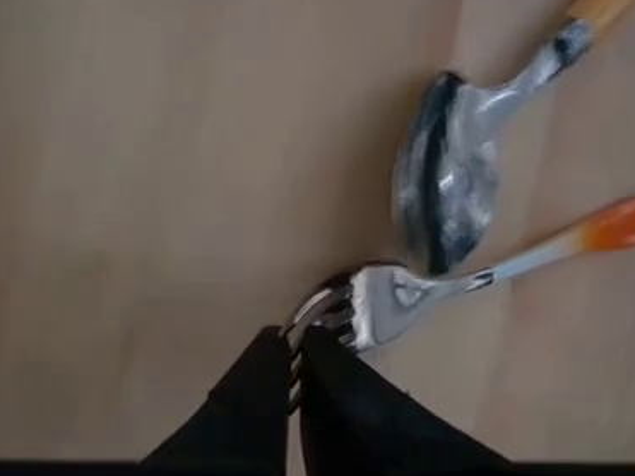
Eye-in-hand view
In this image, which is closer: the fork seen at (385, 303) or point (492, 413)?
the fork seen at (385, 303)
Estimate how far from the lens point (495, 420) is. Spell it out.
seventeen centimetres
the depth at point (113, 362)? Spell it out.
ten centimetres
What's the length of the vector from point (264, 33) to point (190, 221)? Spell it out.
four centimetres
